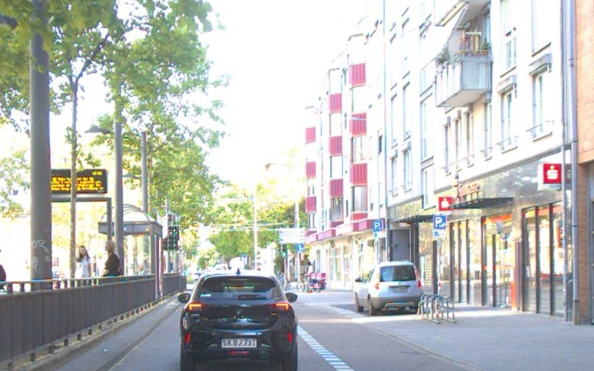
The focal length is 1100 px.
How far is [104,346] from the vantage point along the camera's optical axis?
19364 millimetres

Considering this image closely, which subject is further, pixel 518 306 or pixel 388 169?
pixel 388 169

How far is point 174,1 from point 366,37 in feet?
171

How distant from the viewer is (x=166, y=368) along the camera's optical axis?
684 inches

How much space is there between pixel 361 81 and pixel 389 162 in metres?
9.25

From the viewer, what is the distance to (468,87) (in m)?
36.6

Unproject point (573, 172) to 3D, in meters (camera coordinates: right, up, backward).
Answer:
(7.01, 0.30, -28.24)

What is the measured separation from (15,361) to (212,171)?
105ft

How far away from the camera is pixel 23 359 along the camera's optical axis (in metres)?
12.5

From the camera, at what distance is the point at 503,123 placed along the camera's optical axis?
3549 cm

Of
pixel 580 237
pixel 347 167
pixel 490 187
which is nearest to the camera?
pixel 580 237

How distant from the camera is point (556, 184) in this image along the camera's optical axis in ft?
96.9

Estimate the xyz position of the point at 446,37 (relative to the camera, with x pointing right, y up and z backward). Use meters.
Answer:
(5.16, 4.86, -38.54)

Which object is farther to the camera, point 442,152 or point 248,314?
point 442,152

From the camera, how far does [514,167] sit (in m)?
34.1

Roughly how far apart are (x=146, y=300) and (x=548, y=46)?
13.1 m

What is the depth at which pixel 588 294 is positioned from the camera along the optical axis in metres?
28.1

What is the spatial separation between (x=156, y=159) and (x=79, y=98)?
20946mm

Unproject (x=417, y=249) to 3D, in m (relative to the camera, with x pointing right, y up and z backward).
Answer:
(5.84, -2.96, -53.35)

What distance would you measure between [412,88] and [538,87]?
18.3 meters

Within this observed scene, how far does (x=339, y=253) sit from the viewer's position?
7733cm

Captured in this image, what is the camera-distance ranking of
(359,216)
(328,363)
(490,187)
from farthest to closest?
(359,216) → (490,187) → (328,363)

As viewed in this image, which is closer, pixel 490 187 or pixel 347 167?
pixel 490 187
